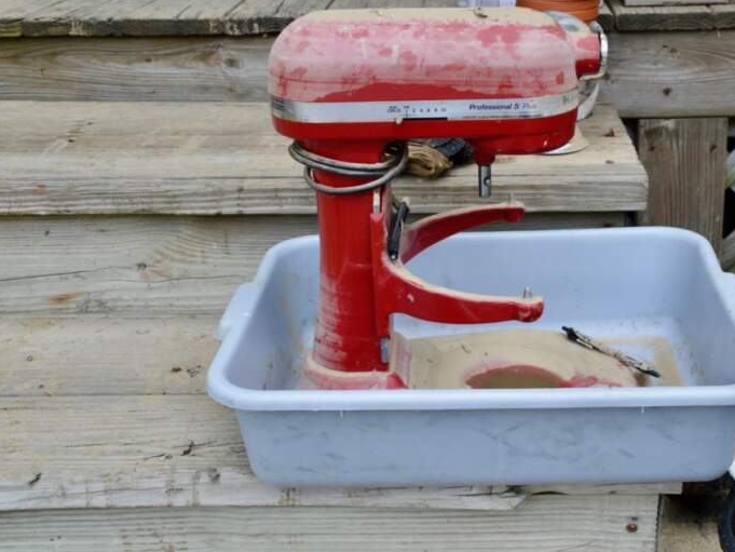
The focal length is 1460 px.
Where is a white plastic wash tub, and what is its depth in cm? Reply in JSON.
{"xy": [505, 418], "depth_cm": 141.4}
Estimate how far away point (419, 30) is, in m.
1.380
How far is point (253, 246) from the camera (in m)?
1.793
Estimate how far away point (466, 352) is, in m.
1.650
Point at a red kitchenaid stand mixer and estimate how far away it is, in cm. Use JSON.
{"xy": [373, 129], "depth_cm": 138.8}
